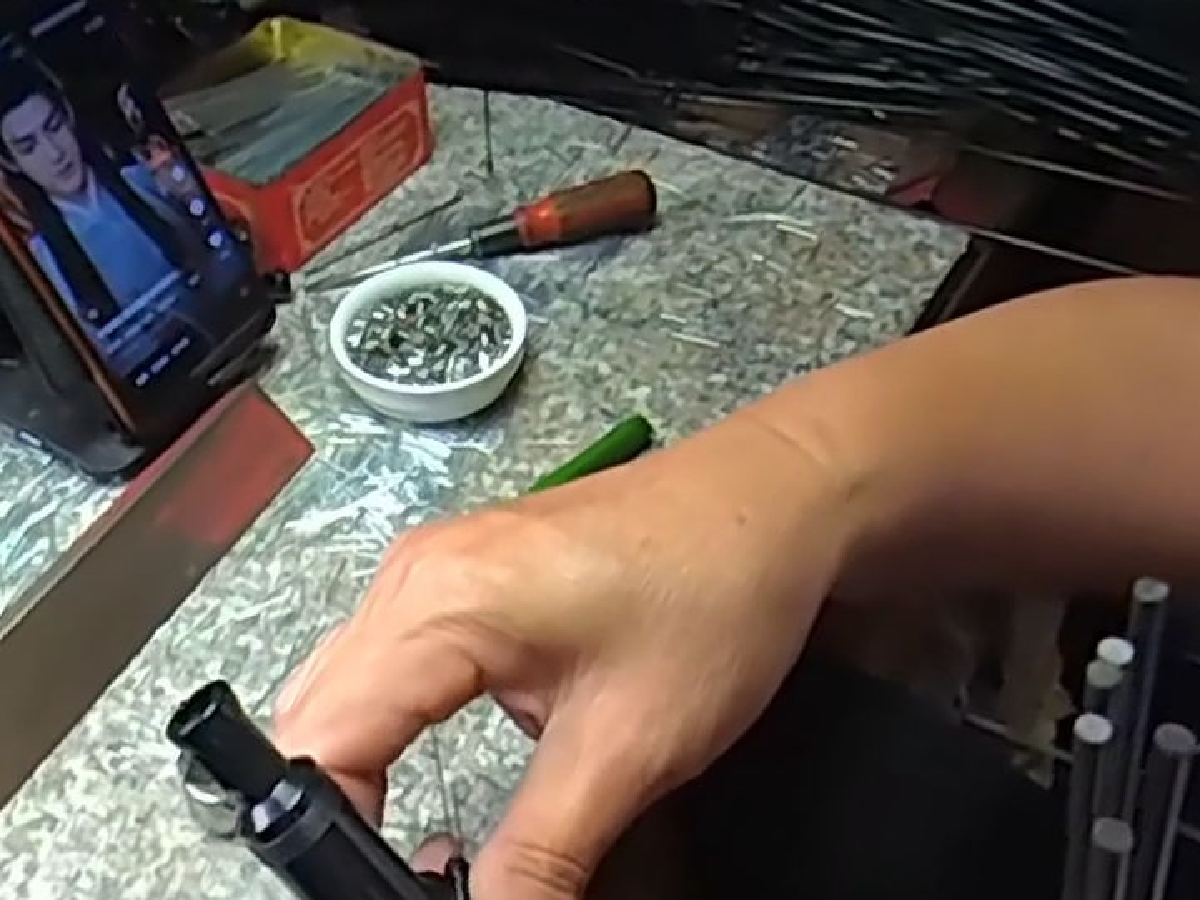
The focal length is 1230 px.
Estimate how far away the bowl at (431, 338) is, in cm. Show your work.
Endpoints: (326, 343), (526, 343)
Physical size ≈ 7.7 cm
Size in pixels = 526 - 326 = 200 px
Distance from the camera = focal length * physical size / size in pixels = 1230 * 7.7 / 200 = 47.4 cm
